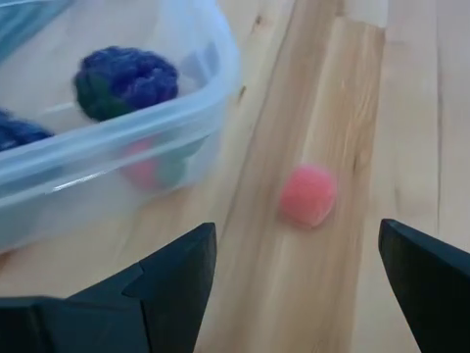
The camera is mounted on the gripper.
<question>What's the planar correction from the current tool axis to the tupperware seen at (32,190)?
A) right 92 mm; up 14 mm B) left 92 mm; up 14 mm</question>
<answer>B)</answer>
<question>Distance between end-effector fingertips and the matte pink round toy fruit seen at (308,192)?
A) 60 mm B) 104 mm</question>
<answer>A)</answer>
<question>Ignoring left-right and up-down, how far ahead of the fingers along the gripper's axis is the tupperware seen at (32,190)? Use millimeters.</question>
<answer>5 mm</answer>
